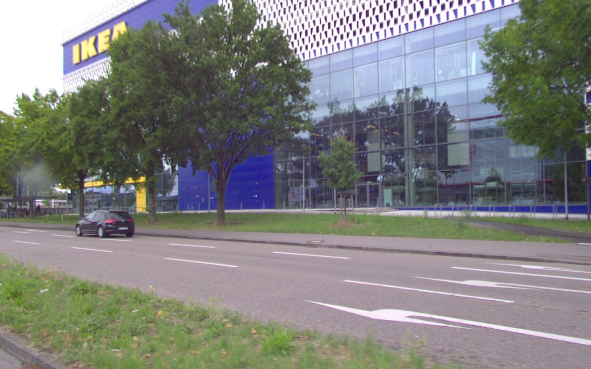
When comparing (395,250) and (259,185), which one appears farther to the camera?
(259,185)

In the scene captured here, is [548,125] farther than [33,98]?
No

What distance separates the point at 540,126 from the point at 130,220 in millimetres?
21300

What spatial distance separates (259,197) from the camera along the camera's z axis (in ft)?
165

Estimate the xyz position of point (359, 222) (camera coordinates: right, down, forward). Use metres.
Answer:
(3.69, 2.17, 25.68)

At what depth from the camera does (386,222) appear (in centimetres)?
2537

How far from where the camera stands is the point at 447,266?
11.1 m

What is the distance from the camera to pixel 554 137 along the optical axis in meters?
25.3

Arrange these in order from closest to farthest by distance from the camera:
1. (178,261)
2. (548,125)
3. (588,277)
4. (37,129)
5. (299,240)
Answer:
1. (588,277)
2. (178,261)
3. (299,240)
4. (548,125)
5. (37,129)

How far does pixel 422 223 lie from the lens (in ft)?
76.8

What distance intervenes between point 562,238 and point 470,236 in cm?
343

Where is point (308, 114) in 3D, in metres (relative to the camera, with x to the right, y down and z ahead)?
(0.91, -4.68, 30.88)

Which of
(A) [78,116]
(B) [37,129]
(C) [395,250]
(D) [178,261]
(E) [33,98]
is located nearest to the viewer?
(D) [178,261]

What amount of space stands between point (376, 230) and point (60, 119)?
108 ft

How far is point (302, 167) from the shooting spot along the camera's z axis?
67.3 metres

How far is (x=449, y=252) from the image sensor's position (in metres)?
14.3

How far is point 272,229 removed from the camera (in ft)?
80.5

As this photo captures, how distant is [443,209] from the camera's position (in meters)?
37.4

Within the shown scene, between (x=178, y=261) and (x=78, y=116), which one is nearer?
(x=178, y=261)

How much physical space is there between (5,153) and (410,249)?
45.7m

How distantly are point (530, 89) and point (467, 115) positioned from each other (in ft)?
61.9

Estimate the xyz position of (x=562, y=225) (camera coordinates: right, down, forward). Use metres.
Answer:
(13.03, 1.97, 21.82)

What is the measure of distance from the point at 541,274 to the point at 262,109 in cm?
1967
